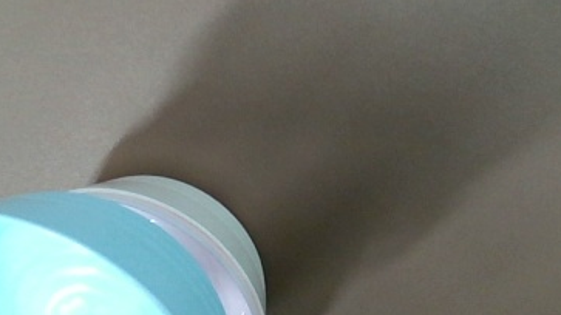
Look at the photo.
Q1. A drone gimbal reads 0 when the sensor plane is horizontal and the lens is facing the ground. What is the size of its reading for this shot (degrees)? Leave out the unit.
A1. 19

